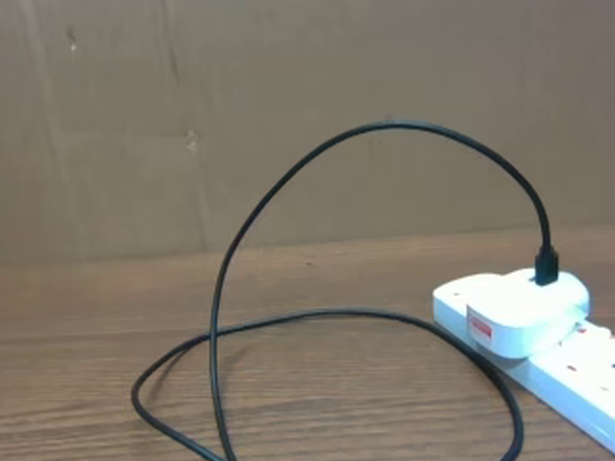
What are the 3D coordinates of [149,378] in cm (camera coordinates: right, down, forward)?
(-11.8, 11.0, 44.3)

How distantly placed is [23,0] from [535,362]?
0.54 meters

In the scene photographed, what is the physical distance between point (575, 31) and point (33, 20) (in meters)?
0.49

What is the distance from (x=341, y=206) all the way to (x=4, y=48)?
0.37m

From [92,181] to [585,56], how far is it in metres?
0.48

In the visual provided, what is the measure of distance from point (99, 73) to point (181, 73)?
83mm

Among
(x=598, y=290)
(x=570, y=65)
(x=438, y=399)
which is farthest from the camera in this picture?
(x=570, y=65)

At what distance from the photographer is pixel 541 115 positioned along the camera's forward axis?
0.59m

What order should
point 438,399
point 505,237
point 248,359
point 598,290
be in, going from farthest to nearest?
point 505,237 → point 598,290 → point 248,359 → point 438,399

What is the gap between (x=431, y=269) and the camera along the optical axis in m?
0.56

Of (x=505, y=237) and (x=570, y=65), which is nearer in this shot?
(x=570, y=65)

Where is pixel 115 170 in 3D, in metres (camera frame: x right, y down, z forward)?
(-0.201, -0.062, 0.630)

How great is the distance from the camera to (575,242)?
0.59 meters

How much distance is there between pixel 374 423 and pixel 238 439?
84 millimetres

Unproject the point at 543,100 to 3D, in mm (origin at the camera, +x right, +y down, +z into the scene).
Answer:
(208, -115, 584)

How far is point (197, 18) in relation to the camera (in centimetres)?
57.4

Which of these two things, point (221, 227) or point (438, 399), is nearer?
point (438, 399)

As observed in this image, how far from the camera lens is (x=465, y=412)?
0.39 meters

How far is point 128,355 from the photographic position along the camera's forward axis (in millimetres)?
477

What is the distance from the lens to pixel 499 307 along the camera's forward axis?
0.39 meters

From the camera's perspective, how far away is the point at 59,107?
61.0 centimetres

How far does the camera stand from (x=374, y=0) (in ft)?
1.84
